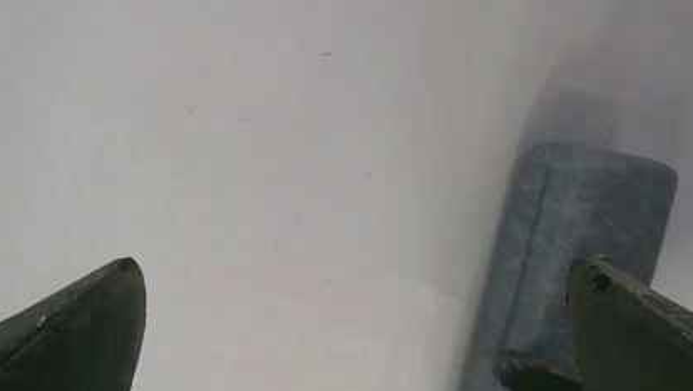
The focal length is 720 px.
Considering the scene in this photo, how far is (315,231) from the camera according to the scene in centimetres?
31.9

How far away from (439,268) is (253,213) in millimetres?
96

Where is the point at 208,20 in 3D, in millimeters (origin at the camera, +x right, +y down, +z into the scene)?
(-54, -69, 282)

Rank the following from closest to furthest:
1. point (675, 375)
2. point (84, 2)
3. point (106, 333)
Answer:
point (675, 375) < point (106, 333) < point (84, 2)

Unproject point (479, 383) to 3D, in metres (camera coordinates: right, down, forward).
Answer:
(0.065, 0.091, 0.349)

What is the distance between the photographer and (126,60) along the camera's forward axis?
27.6cm

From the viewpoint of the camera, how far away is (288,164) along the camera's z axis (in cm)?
30.8

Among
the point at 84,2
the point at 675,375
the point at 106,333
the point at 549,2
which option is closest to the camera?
the point at 675,375

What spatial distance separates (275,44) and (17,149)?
10.7cm

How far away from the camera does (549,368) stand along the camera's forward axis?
0.307 m

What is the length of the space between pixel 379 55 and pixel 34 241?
0.521ft

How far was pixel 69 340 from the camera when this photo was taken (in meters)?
0.111

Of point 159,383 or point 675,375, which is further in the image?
point 159,383

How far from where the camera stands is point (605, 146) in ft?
1.171

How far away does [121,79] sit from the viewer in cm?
27.7

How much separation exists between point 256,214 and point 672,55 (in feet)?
0.728

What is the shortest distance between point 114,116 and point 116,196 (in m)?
0.032

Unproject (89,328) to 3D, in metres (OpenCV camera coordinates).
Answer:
(-0.042, 0.022, 0.119)

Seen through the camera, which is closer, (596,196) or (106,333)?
(106,333)

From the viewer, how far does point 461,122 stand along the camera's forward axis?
12.92 inches

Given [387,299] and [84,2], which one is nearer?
[84,2]

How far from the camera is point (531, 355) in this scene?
0.328m

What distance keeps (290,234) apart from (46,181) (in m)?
0.101
